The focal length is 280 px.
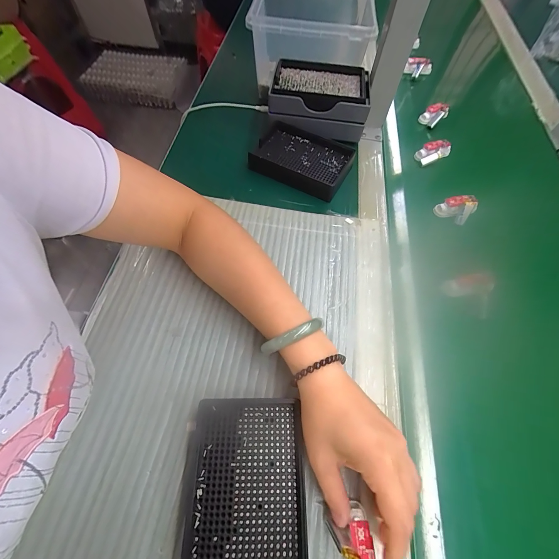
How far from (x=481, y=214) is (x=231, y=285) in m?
0.606

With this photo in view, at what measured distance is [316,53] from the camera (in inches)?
17.48

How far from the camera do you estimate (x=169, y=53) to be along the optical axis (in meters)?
1.914

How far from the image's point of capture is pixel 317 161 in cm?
42.1

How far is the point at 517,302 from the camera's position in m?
0.481

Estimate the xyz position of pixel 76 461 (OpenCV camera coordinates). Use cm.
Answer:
(-17.5, 15.7, 24.4)

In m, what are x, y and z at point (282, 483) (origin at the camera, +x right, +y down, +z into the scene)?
(0.003, 0.168, 0.232)

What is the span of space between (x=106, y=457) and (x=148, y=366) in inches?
3.15

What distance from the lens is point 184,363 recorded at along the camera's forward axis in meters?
0.289

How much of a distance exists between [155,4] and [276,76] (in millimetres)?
2037

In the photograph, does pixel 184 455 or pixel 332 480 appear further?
pixel 184 455

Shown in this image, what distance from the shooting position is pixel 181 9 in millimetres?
1708

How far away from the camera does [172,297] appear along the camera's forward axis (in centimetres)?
32.8

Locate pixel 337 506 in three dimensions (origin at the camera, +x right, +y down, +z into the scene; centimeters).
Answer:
(4.4, 17.3, 21.4)

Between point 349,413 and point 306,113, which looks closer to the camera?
point 349,413

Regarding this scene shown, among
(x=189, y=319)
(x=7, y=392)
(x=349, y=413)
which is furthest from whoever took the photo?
(x=189, y=319)

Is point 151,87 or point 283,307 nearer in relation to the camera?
point 283,307

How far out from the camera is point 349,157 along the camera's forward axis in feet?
1.373

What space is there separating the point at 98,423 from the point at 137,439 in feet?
0.137

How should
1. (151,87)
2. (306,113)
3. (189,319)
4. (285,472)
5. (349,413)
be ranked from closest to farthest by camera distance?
(349,413) → (285,472) → (189,319) → (306,113) → (151,87)

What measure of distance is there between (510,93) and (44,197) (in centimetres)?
103.2

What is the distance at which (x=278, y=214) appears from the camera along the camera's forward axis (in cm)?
38.8

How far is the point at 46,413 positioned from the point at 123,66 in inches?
92.56
